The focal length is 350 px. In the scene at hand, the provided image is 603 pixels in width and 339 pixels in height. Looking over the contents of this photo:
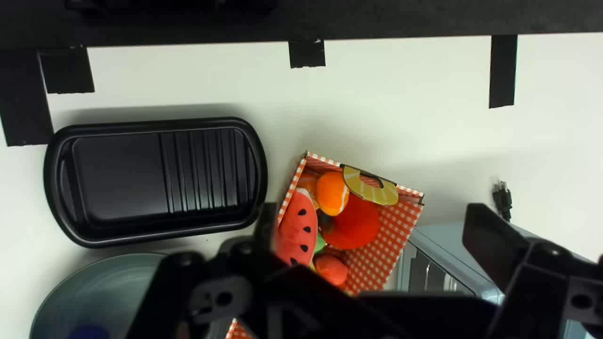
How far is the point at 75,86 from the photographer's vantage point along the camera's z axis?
409 millimetres

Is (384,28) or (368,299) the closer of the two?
(368,299)

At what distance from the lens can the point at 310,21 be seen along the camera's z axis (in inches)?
18.17

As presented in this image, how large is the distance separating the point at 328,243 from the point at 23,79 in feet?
1.365

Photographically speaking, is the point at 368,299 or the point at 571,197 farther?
the point at 571,197

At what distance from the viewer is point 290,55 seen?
461 millimetres

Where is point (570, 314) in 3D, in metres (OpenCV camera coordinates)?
(0.088, 0.047, 0.113)

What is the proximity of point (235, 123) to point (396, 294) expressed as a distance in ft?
1.217

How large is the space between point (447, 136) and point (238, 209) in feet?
1.134

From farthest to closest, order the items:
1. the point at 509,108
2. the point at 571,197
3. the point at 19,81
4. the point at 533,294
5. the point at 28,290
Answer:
the point at 571,197 → the point at 509,108 → the point at 28,290 → the point at 19,81 → the point at 533,294

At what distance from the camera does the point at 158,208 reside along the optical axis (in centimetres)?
46.6

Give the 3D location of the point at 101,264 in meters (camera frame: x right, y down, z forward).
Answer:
(-0.255, 0.119, 0.436)

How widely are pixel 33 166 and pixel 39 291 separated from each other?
0.169 meters

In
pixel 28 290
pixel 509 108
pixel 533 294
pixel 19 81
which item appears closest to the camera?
pixel 533 294

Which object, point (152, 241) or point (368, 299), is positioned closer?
point (368, 299)

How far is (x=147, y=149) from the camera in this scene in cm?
44.4

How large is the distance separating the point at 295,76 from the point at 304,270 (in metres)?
0.403

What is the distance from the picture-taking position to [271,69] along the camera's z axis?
18.10 inches

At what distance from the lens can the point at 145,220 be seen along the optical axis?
0.465 metres

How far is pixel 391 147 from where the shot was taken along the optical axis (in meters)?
0.530

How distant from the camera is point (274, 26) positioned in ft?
1.477

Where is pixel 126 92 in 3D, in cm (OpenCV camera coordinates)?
(-21.7, -9.5, 42.5)

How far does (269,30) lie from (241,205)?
0.240 metres
